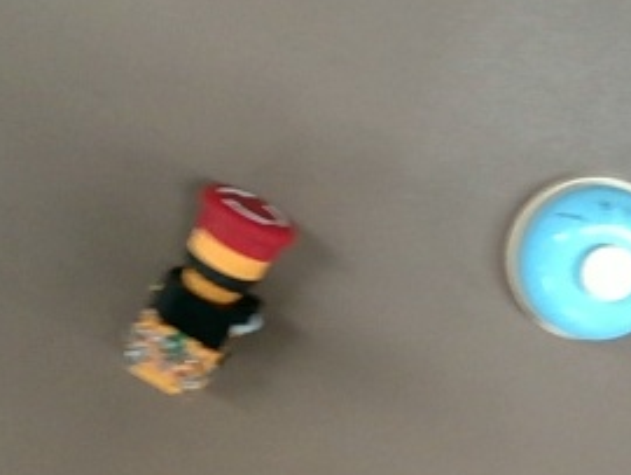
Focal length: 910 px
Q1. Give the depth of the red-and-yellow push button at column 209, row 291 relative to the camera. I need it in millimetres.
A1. ~338 millimetres

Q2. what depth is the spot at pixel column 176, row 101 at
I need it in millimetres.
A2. ~358 millimetres

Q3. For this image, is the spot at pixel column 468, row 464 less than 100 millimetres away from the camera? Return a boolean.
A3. false

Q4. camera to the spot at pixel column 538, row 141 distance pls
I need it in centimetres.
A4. ~34.6 centimetres

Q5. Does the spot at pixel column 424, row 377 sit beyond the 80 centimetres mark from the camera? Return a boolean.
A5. false

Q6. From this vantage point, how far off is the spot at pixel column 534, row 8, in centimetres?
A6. ~34.0 centimetres

